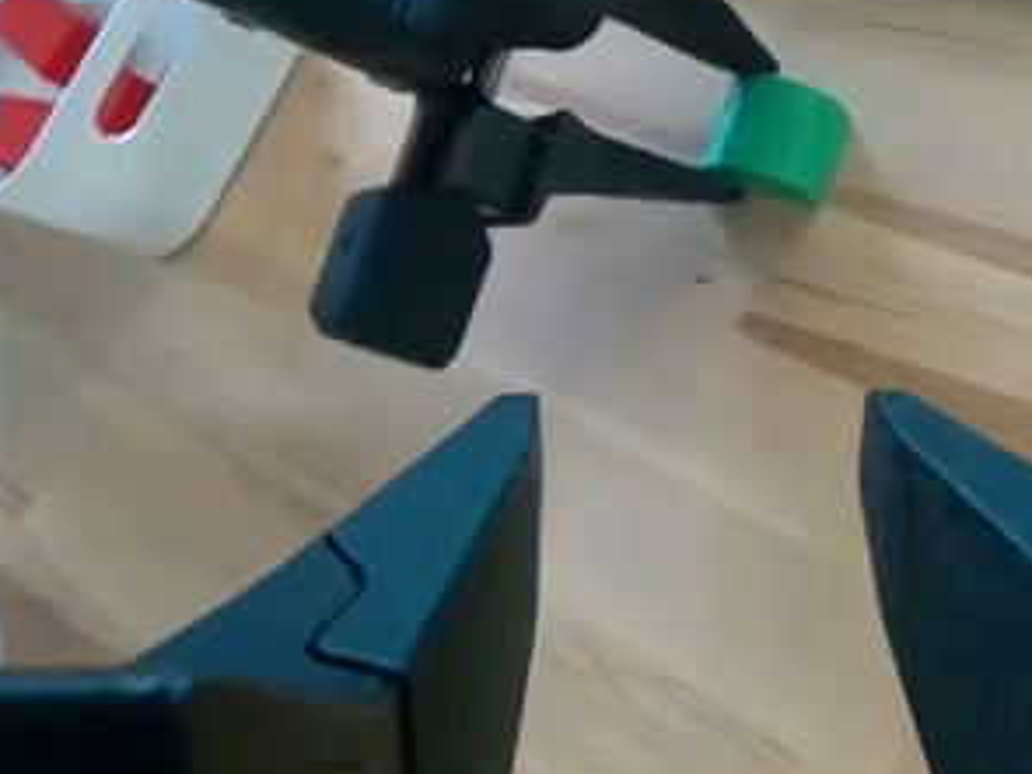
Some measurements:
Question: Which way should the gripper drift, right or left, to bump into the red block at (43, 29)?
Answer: Left.

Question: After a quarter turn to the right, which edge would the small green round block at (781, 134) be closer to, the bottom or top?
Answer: Bottom.

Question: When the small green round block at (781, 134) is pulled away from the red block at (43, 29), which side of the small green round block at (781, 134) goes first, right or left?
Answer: Right.

